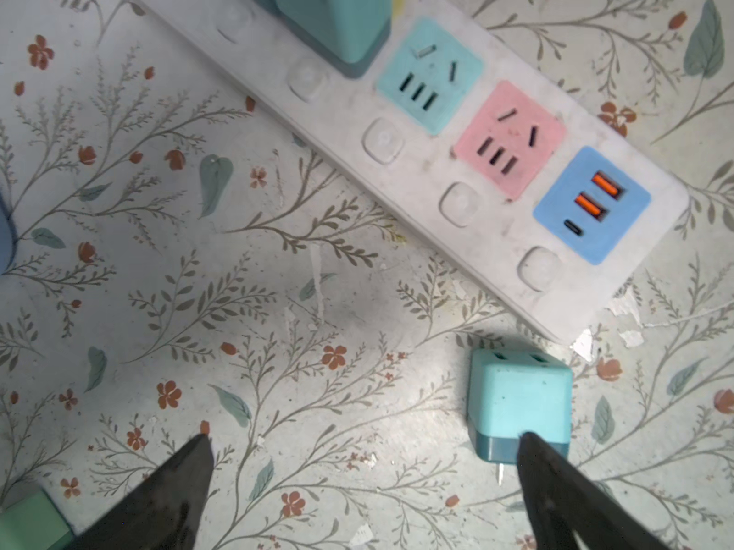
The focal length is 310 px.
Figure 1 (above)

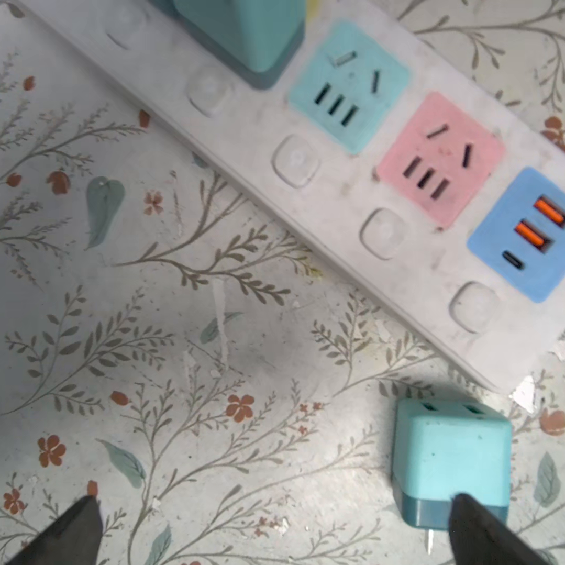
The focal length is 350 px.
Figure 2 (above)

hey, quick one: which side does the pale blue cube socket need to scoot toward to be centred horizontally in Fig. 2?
left
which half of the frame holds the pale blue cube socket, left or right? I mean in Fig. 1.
right
